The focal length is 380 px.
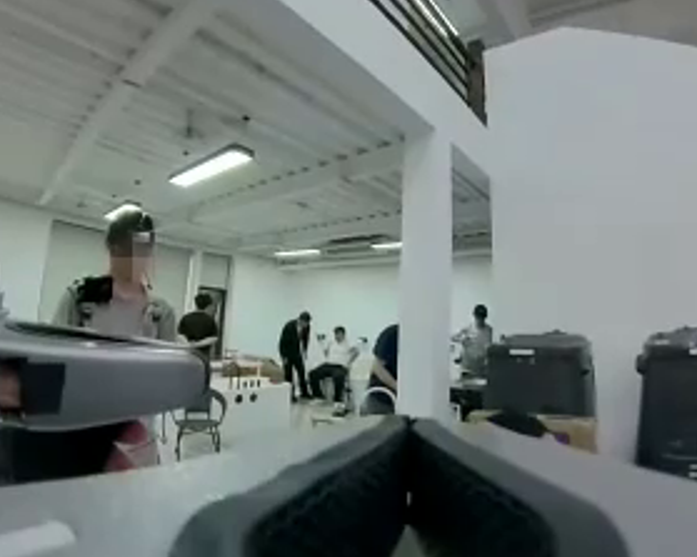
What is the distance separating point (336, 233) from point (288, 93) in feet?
10.47

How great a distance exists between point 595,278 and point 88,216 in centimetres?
610.9

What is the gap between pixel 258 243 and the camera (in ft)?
18.81

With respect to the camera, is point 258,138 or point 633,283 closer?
point 633,283

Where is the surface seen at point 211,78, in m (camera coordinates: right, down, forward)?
(-0.896, -1.221, 2.131)

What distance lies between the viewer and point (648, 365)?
4.747 feet

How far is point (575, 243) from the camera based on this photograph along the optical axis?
7.569ft

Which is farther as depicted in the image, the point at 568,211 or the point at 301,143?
the point at 301,143

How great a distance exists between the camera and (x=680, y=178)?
1857mm

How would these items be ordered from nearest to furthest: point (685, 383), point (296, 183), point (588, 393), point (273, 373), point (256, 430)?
point (685, 383) < point (588, 393) < point (296, 183) < point (256, 430) < point (273, 373)

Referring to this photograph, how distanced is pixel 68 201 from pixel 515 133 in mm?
5456

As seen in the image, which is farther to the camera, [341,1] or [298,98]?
[298,98]

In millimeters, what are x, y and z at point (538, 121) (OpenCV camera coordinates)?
(1491, -1239, 2562)

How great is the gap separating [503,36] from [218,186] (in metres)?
4.18

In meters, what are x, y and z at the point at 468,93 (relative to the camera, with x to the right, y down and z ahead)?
(1.063, -1.675, 3.023)

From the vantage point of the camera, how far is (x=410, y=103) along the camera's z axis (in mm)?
1945

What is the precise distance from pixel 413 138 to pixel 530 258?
47.95 inches

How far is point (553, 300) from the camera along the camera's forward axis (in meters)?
2.37

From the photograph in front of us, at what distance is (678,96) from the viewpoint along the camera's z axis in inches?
73.30

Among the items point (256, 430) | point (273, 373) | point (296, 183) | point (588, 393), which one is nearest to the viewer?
point (588, 393)

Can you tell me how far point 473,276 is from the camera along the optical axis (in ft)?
17.61

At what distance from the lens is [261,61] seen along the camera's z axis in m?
1.95

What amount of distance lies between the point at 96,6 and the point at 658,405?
3375mm
